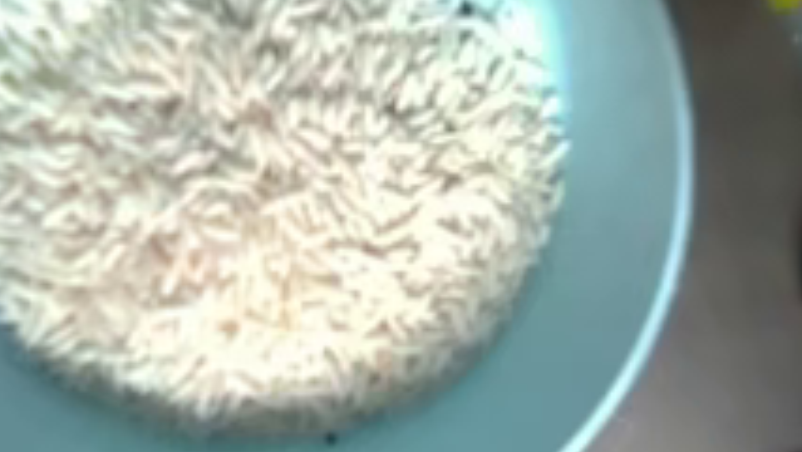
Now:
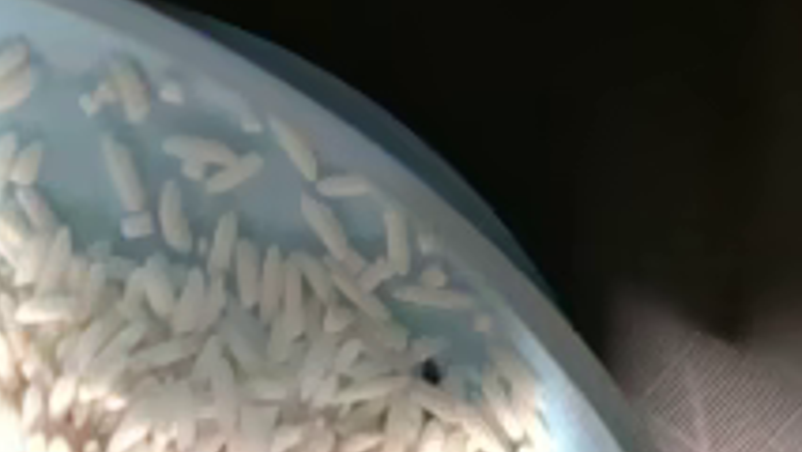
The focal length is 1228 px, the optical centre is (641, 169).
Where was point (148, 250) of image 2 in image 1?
out of view
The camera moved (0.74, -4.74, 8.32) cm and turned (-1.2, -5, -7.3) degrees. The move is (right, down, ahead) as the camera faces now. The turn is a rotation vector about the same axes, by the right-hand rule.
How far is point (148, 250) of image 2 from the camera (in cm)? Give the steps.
Same point in image 1: out of view, so can't triangulate
Depth by eye ≈ 9.7 cm
